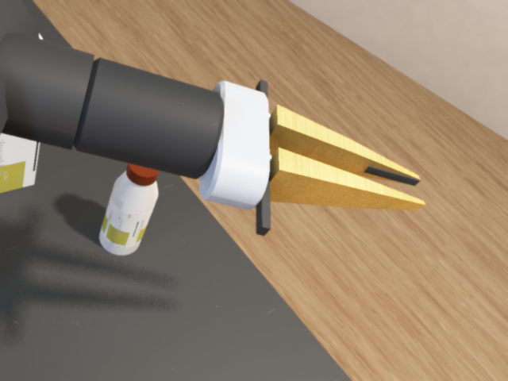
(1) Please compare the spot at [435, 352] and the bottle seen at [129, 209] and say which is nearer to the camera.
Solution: the bottle seen at [129, 209]
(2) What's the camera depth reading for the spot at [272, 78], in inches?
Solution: ~85.6 inches
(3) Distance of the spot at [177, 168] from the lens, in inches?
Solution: ~13.0 inches
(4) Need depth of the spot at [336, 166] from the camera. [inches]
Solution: ~15.3 inches
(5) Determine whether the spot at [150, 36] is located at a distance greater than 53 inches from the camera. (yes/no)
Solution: yes
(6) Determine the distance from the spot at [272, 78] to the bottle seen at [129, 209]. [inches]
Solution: ~67.2 inches
